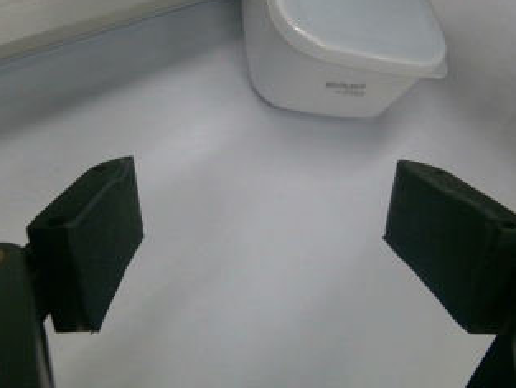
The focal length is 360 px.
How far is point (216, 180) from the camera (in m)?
0.206
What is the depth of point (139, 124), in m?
0.207
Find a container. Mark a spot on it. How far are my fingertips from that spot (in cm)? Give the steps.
Where the fingertips would meet: pixel (272, 196), depth ~ 11.2 cm
Container: pixel (343, 48), depth ~ 19.4 cm
Ahead = object depth - fingertip depth = 19.4 - 11.2 = 8.2 cm
Right of the fingertips ~ 4.6 cm
Down from the fingertips ~ -7.9 cm
Straight-line distance = sqrt(ahead**2 + right**2 + down**2) = sqrt(8.2**2 + 4.6**2 + (-7.9)**2) = 12.3 cm
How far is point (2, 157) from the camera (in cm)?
17.6
